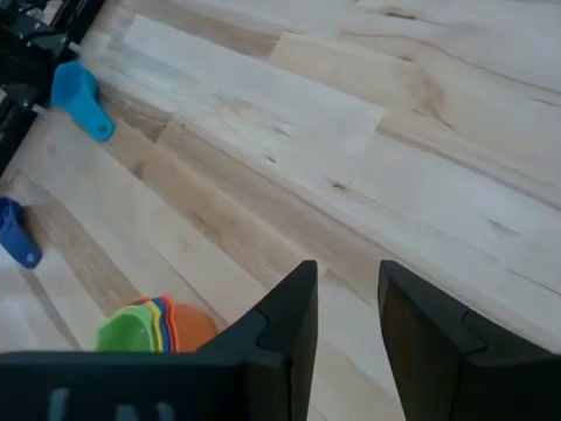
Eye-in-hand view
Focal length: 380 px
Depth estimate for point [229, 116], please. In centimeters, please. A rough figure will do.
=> I'd say 39 centimeters.
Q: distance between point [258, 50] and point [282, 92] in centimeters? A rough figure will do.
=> Around 7 centimeters, point to point.
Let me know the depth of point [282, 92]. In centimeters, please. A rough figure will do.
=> That's 37 centimeters.
